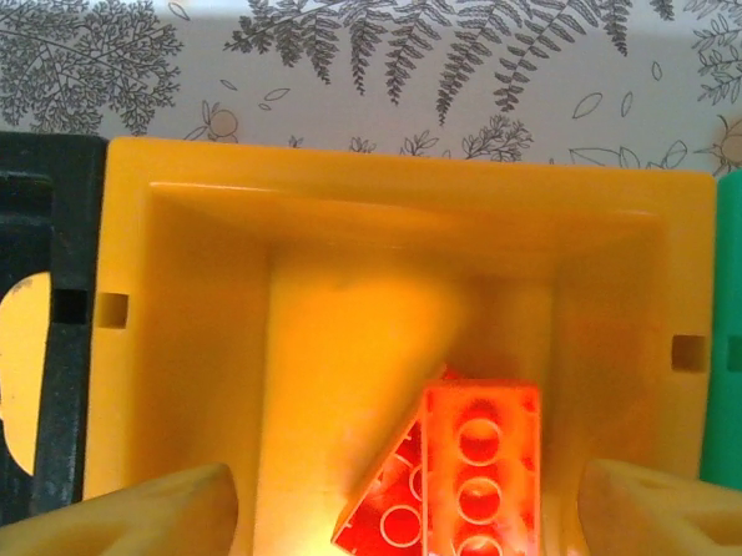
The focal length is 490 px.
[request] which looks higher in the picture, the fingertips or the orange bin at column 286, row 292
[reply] The orange bin at column 286, row 292.
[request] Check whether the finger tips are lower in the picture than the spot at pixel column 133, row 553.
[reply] No.
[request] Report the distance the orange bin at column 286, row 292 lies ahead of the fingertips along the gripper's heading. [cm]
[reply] 8.6 centimetres.
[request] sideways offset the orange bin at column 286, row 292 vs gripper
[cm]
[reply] Left by 4.1 centimetres.
